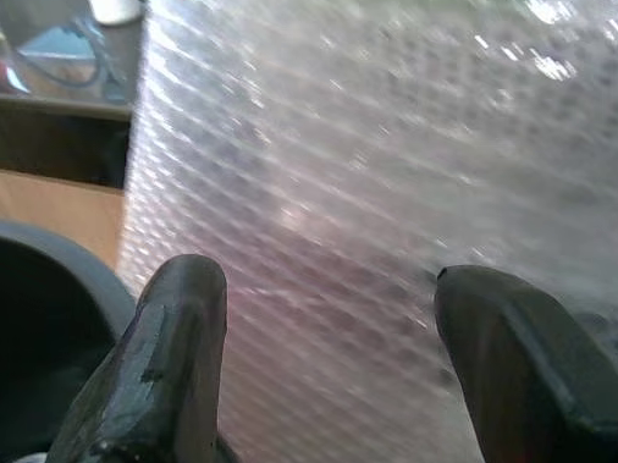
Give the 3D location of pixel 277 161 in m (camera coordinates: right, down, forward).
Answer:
(-0.009, -0.020, 0.147)

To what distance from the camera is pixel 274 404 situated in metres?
0.180

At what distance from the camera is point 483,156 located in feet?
0.369

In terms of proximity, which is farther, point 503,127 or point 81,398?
point 503,127

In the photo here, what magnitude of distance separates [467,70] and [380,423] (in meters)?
0.112

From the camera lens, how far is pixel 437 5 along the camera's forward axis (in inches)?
4.18

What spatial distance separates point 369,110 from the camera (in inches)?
4.82

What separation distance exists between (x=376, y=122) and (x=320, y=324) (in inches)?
2.56

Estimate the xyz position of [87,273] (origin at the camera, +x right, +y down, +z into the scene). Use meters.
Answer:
(-0.074, 0.014, 0.162)

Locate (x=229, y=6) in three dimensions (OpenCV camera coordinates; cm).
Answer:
(-2.2, -6.2, 13.7)

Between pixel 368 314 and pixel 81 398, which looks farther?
pixel 368 314

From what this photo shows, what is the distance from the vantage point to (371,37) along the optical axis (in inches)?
4.51

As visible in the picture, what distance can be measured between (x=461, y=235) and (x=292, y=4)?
0.071 metres

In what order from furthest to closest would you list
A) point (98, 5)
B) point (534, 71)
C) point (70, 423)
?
point (98, 5) → point (534, 71) → point (70, 423)

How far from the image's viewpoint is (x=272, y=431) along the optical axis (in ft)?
0.615

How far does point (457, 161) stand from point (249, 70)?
0.062 m

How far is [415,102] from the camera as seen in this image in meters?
0.115

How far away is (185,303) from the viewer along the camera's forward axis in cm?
7.3

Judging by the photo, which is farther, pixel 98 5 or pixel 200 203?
pixel 98 5

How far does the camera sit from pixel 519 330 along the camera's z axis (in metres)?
0.071

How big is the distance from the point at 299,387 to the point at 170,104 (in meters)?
0.104

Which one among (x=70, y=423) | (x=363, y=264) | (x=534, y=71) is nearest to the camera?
(x=70, y=423)

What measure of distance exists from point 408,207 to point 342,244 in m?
0.024
